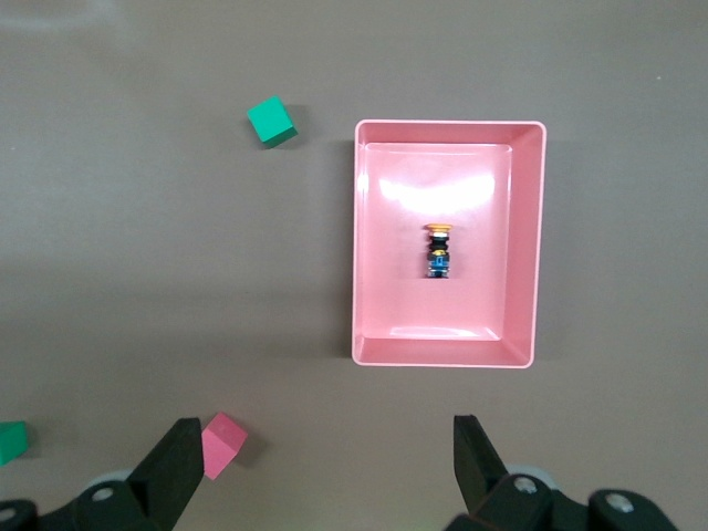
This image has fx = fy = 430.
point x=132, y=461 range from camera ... 71.0cm
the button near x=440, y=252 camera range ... 62.2cm
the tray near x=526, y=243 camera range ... 58.7cm
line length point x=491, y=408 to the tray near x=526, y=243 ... 27.4cm
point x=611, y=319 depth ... 65.6cm
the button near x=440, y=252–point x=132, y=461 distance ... 61.4cm
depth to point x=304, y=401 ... 68.9cm
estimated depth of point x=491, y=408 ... 67.8cm
